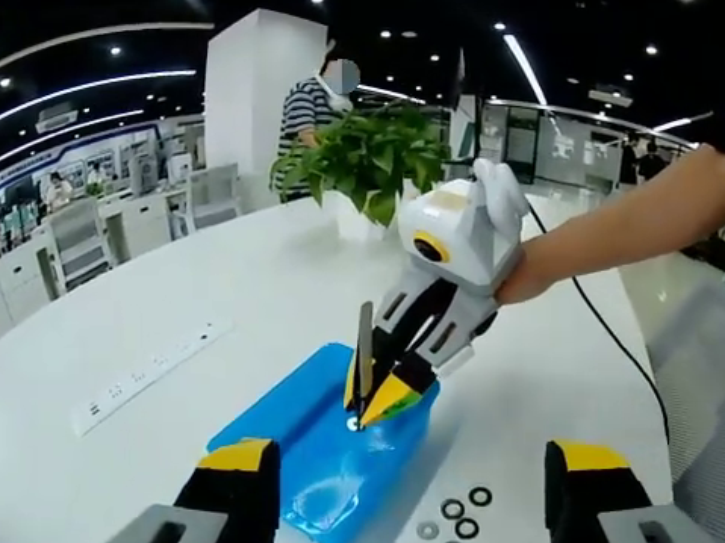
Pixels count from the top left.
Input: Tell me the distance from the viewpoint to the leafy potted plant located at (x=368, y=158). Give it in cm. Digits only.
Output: 60.7
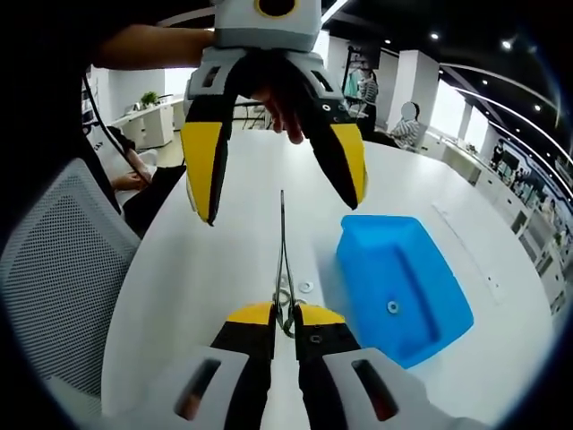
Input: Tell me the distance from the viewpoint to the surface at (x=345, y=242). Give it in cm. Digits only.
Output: 20.0
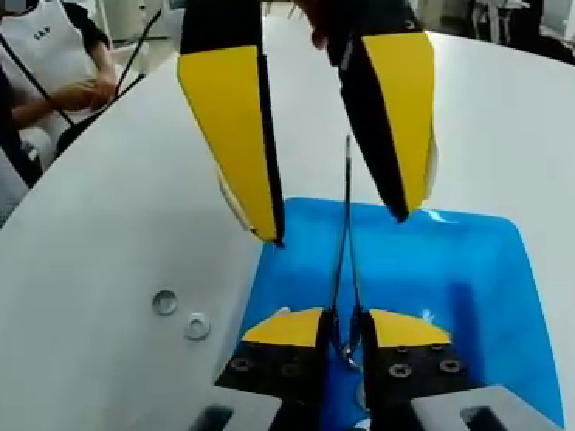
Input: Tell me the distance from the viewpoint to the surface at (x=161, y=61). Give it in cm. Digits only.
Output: 241.0
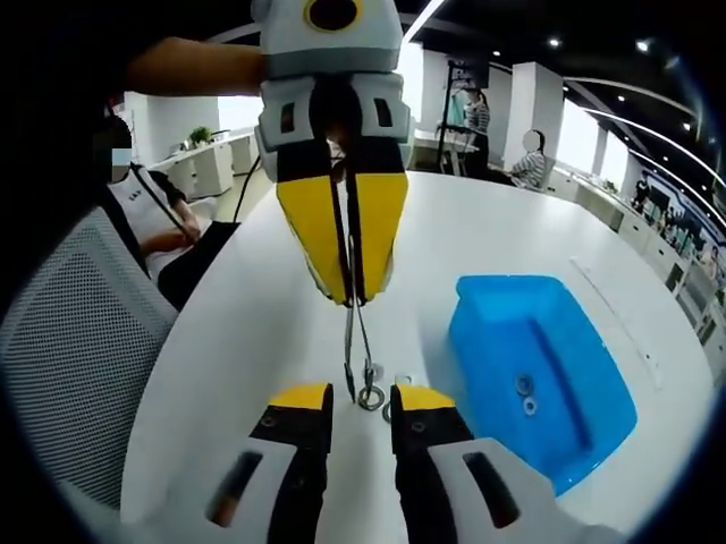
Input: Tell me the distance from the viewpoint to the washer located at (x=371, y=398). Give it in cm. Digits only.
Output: 15.0
